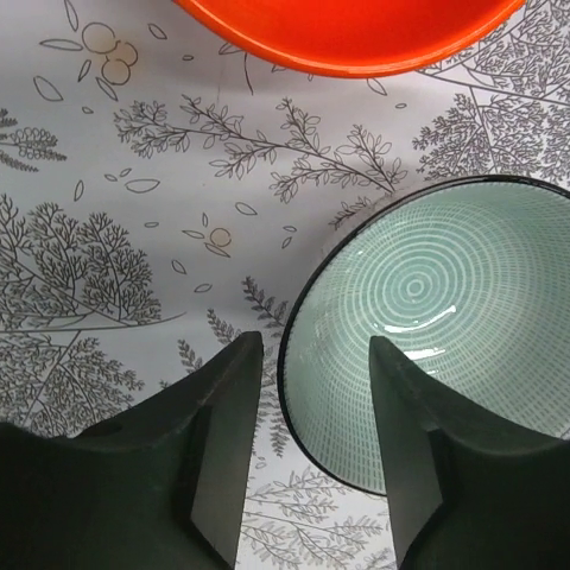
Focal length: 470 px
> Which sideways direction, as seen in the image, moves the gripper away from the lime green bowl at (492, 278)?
left
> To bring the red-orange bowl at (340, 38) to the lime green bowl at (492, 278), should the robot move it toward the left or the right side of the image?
right
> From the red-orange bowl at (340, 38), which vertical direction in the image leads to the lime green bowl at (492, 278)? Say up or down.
down
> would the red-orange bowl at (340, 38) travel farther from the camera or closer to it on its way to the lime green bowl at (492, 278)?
farther
